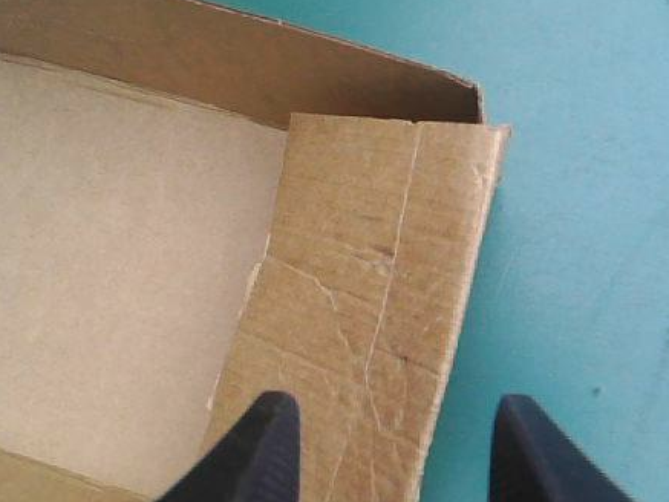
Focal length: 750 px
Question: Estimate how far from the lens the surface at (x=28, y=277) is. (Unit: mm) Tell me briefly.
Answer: 356 mm, roughly.

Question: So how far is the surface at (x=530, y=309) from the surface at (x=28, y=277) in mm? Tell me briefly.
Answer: The distance is about 225 mm.

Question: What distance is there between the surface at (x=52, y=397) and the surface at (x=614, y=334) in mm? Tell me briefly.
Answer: Best guess: 246 mm.

